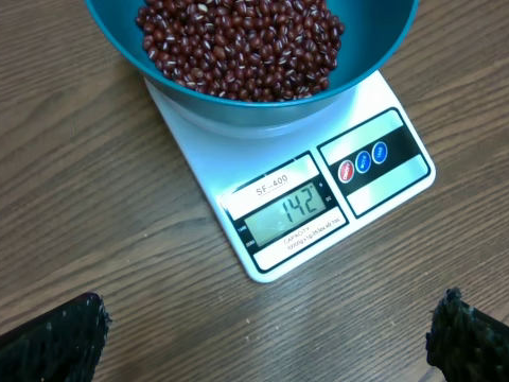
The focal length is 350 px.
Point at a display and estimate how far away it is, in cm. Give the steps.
Position in the image: (300, 205)
Opposite edges: (251, 232), (320, 194)
Apparent span = sqrt((320 - 251)**2 + (232 - 194)**2) = 79 px
Physical span ~ 5.2 cm
Depth = focal length * physical span / apparent span = 350 * 5.2 / 79 = 23.0 cm
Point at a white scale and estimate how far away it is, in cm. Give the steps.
Position in the image: (305, 178)
Opposite edges: (201, 186), (388, 85)
Apparent span = sqrt((388 - 201)**2 + (186 - 85)**2) = 213 px
Physical span ~ 15.0 cm
Depth = focal length * physical span / apparent span = 350 * 15.0 / 213 = 24.6 cm
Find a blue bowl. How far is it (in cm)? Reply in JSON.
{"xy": [375, 19], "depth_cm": 20.4}
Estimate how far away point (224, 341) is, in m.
0.22
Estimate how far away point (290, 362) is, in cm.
22.0
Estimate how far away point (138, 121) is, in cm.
24.5
